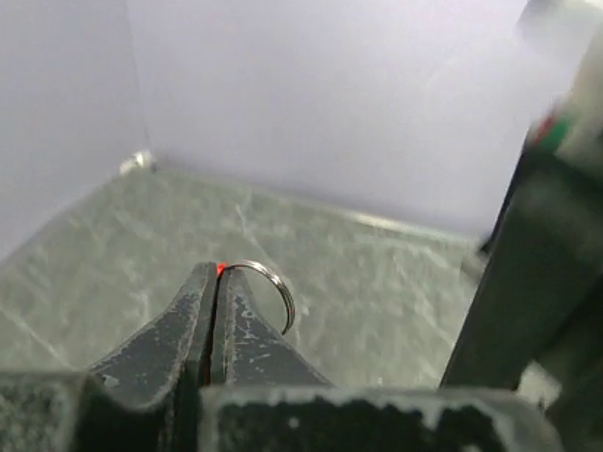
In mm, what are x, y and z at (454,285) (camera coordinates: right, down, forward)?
(182, 71, 711)

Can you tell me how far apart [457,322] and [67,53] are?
0.61 m

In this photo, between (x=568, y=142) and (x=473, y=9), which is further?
(x=473, y=9)

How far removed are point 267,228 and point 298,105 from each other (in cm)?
18.1

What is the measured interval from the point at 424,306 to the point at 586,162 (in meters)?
0.58

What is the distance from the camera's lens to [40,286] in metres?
0.70

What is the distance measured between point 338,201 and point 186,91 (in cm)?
29.2

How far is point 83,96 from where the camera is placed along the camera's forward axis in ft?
2.63

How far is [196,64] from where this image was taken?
0.84 metres

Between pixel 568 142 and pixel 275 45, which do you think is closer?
pixel 568 142

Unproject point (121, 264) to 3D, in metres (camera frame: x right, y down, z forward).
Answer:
(-0.236, 0.051, 0.733)

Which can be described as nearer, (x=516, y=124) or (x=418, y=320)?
(x=418, y=320)

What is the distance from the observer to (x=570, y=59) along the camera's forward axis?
2.151 ft

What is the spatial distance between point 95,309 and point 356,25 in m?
0.48

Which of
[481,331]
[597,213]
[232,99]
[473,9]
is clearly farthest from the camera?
[232,99]

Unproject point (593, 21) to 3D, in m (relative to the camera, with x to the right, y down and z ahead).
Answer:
(0.041, -0.029, 0.084)

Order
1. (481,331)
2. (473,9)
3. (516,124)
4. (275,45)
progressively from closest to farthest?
1. (481,331)
2. (473,9)
3. (516,124)
4. (275,45)

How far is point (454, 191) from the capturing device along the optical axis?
2.636 ft

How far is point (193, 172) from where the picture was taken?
0.92 meters

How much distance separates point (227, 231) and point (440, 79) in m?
0.34

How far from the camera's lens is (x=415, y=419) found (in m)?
0.04

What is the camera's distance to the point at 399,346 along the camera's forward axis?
63.3 cm

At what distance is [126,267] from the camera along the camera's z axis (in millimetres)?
728
